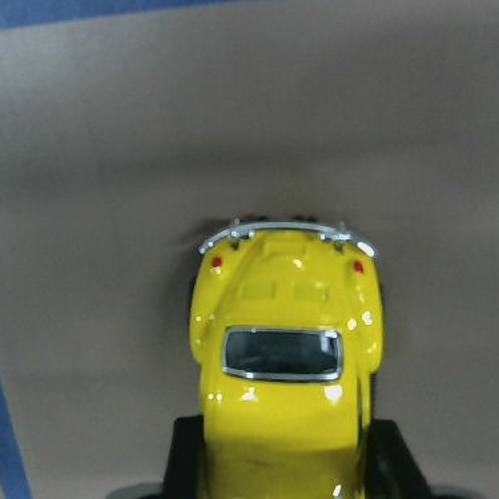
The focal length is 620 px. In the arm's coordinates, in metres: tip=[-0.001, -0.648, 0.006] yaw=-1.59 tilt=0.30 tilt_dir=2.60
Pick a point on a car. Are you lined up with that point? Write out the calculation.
Car: at (281, 353)
Going straight down, the gripper lands at: (282, 455)
Offset right in the picture ≈ 0.000 m
Offset up in the picture ≈ 0.040 m
Picture right, in the arm's axes = (cos(yaw), sin(yaw)) = (cos(-1.59), sin(-1.59)) = (-0.019, -1.000)
Picture up, in the arm's axes = (-sin(yaw), cos(yaw)) = (1.000, -0.019)
Move = offset right × picture right + offset up × picture up = 0.000 × (-0.019, -1.000) + 0.040 × (1.000, -0.019) = (0.040, -0.001) m
New position = tip + move = (-0.001, -0.648) + (0.040, -0.001) = (0.039, -0.649) m
Distance to move = √(0.040² + (-0.001)²) = 0.040 m
Lined up (within 0.02 m)? 0.040 ≥ 0.02, so no
